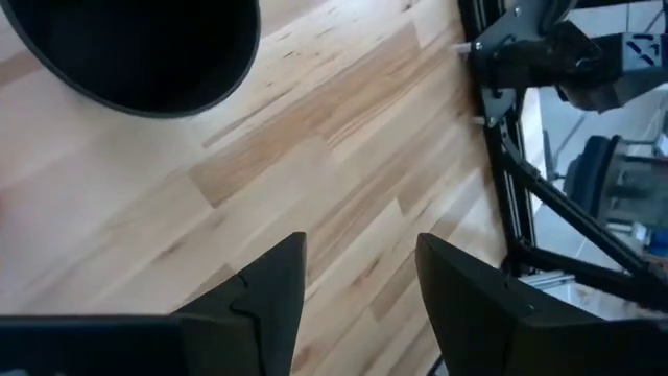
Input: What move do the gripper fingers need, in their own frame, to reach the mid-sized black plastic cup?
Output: left 0.131m, up 0.063m, forward 0.141m
